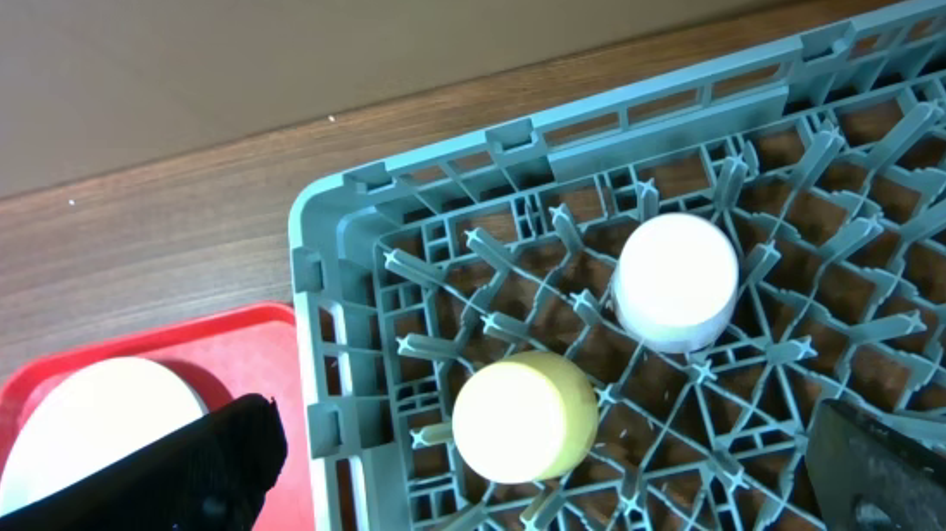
Passing an item from the spot of the pink cup at column 674, row 283 to the spot of the yellow cup at column 523, row 416, which image direction does it move: left or right?
(A) left (B) right
A
Reading the picture as a north-up map, is the yellow cup at column 523, row 416 further north than the pink cup at column 674, row 283?
(A) no (B) yes
A
Suppose the yellow cup at column 523, row 416 leans over sideways onto the pink cup at column 674, row 283. Which side of the yellow cup at column 523, row 416 should be propped, right or left, camera's view?
(A) left (B) right
B
